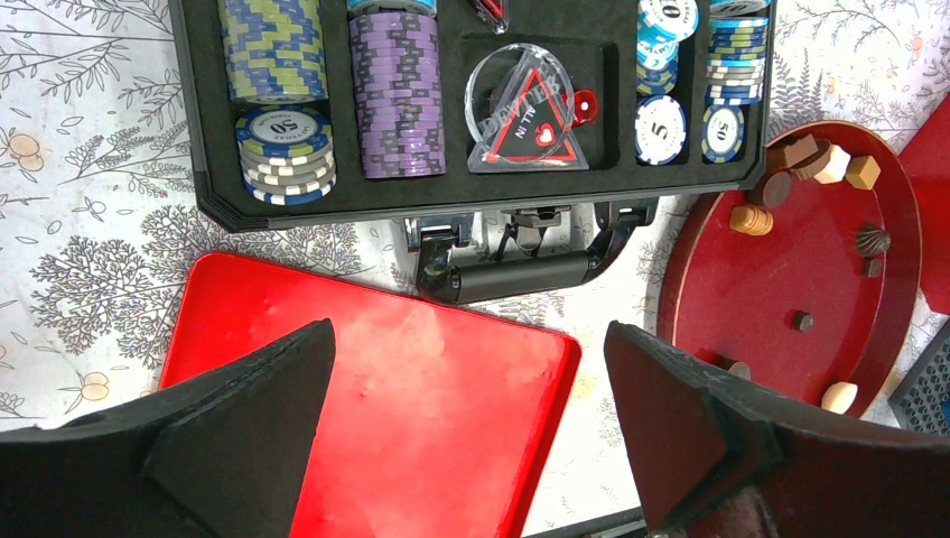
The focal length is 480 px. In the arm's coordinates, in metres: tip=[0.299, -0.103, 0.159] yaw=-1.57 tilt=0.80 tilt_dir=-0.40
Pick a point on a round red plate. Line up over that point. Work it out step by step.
Round red plate: pixel (743, 279)
Spot straight below the gripper: (377, 270)
Error right in the image ≈ 0.301 m
Error up in the image ≈ -0.021 m
Image right, in the arm's axes = (cos(yaw), sin(yaw)) = (cos(-1.57), sin(-1.57)) = (0.001, -1.000)
Image up, in the arm's axes = (-sin(yaw), cos(yaw)) = (1.000, 0.001)
Move = error right * image right + error up * image up = 0.301 * (0.001, -1.000) + (-0.021) * (1.000, 0.001) = (-0.021, -0.301) m
Target = tip + move = (0.299, -0.103) + (-0.021, -0.301) = (0.278, -0.404) m
Length of the move = sqrt((-0.021)^2 + (-0.301)^2) = 0.302 m
Lined up already (within 0.02 m)? 0.302 >= 0.02, so no
